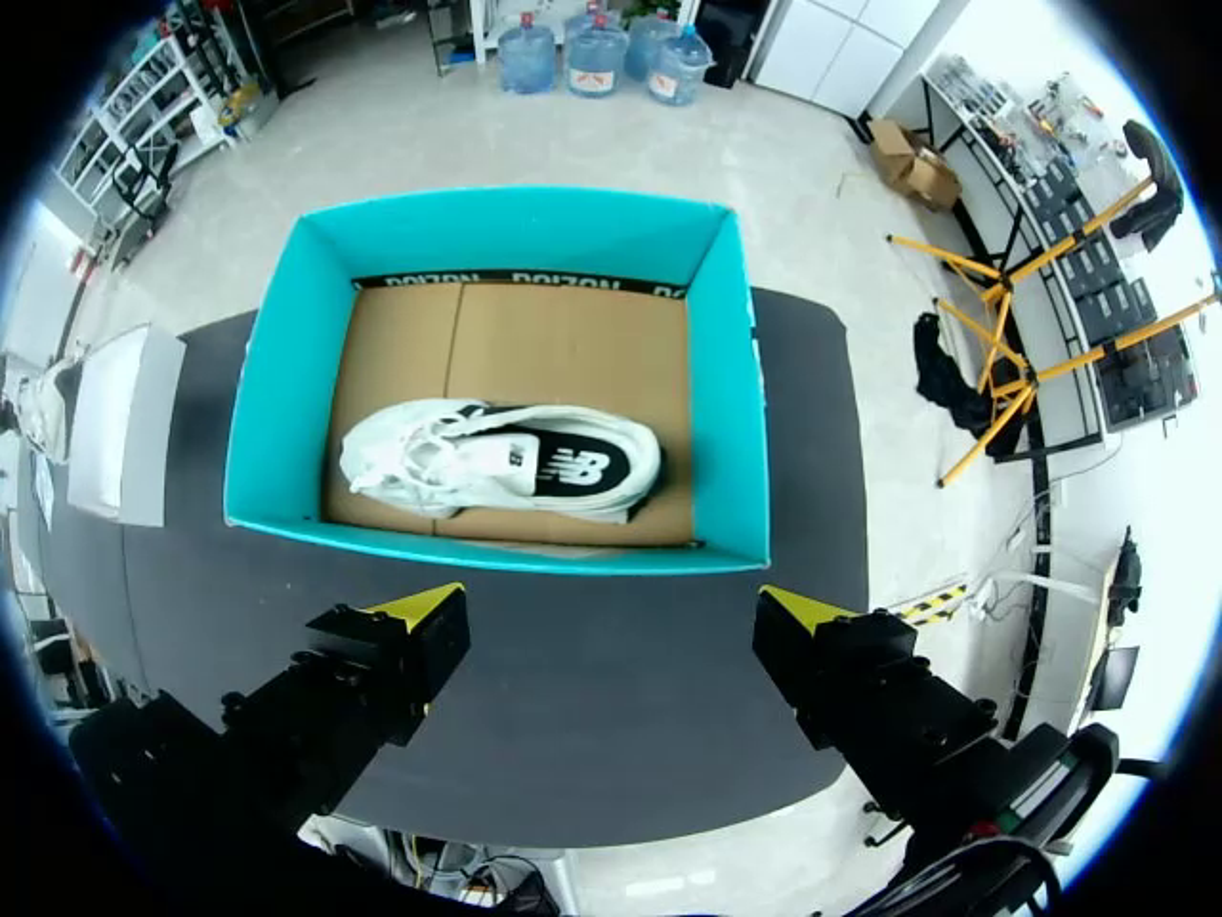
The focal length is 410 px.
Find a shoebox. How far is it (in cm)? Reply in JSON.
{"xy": [604, 300], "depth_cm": 41.8}
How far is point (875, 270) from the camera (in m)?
1.470
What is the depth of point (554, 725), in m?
0.346
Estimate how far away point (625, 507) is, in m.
0.326
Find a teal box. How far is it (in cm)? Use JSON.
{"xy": [676, 247], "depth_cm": 34.4}
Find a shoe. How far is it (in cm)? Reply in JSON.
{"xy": [434, 457], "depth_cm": 29.7}
